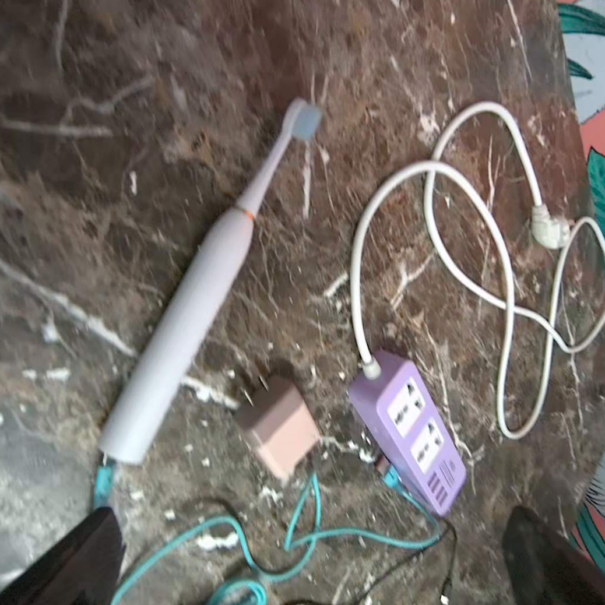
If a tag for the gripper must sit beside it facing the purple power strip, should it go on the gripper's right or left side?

Right

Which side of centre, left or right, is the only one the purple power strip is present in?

Right

